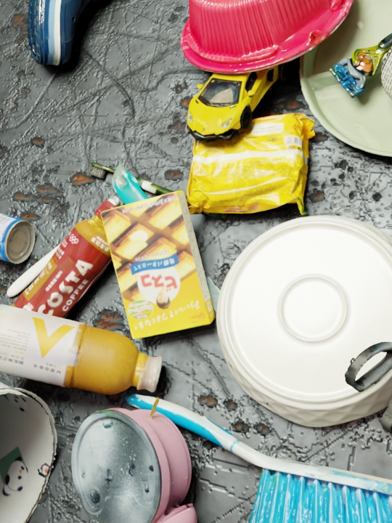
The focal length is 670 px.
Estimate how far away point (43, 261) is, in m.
0.775
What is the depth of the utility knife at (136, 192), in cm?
72.7
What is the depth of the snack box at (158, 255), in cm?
69.1
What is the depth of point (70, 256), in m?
0.715
